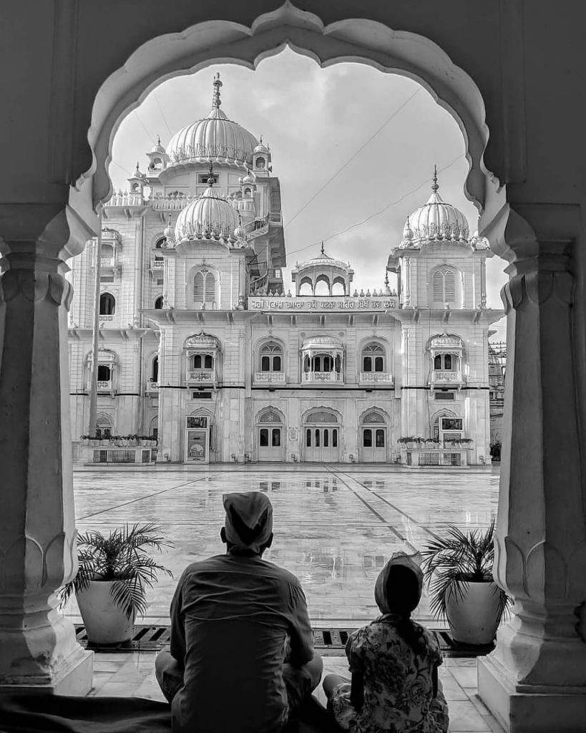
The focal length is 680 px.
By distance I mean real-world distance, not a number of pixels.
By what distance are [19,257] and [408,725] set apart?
2469mm

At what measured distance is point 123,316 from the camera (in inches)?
1280

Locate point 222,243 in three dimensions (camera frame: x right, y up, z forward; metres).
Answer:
(-3.08, 5.40, 29.73)

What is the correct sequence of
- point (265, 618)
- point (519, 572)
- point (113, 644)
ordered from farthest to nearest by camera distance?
point (113, 644), point (519, 572), point (265, 618)

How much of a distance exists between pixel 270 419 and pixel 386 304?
7243mm

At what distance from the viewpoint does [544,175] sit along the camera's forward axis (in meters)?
3.01

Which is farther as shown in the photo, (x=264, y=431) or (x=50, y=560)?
(x=264, y=431)

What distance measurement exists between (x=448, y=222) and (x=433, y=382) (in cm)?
717

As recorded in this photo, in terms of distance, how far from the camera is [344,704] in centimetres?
236

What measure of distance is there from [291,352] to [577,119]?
89.2ft

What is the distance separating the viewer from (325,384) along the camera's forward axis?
29625mm

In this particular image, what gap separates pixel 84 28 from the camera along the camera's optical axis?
3.12 m

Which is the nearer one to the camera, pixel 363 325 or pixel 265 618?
pixel 265 618

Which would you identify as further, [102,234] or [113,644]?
[102,234]

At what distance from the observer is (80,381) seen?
3152 cm

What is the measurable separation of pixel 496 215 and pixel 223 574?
2008mm

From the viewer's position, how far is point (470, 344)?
28953mm

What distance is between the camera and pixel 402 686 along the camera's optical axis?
217 centimetres

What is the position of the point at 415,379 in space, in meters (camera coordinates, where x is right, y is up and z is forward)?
(5.23, -0.53, 28.88)

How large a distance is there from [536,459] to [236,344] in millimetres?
26905

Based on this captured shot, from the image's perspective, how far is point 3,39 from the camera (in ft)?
10.2

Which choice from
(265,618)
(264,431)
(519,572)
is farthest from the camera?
(264,431)

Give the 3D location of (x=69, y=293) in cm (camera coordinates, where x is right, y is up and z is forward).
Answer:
(-110, 36, 333)
